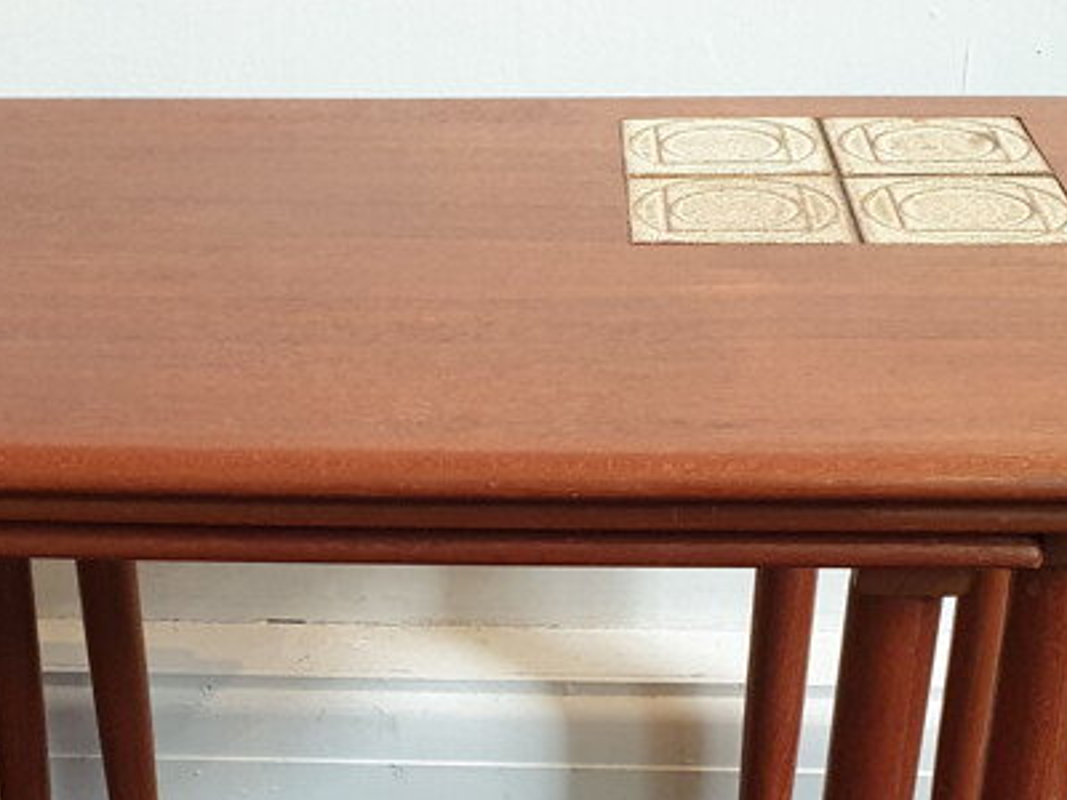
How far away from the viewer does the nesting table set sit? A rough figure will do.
105 cm

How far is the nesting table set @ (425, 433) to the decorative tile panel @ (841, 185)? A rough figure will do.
26 cm

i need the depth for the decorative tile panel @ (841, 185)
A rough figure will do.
122 cm

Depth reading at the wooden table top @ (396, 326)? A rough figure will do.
112 cm

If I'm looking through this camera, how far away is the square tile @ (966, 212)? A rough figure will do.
120 cm

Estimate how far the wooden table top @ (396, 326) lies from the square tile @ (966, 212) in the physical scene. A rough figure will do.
23 cm

